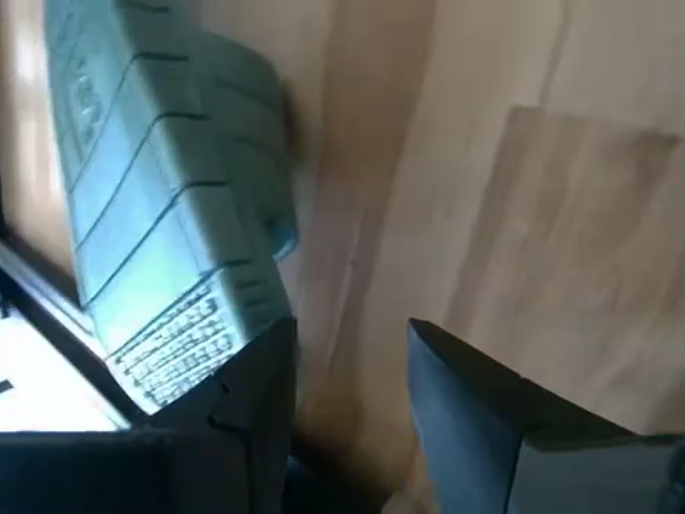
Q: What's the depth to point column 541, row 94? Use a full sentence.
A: Along the camera's viewing axis, point column 541, row 94 is 14.0 cm out.
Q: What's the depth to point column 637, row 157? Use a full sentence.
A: Along the camera's viewing axis, point column 637, row 157 is 12.9 cm out.
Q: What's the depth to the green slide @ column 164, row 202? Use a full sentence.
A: Along the camera's viewing axis, the green slide @ column 164, row 202 is 13.5 cm out.
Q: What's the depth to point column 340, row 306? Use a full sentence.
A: Along the camera's viewing axis, point column 340, row 306 is 19.8 cm out.
